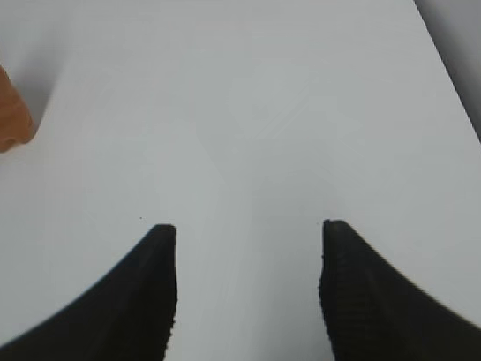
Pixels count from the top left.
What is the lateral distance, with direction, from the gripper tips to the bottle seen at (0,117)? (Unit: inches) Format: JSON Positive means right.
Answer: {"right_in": -9.7}
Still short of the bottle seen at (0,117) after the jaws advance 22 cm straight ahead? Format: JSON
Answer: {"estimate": true}
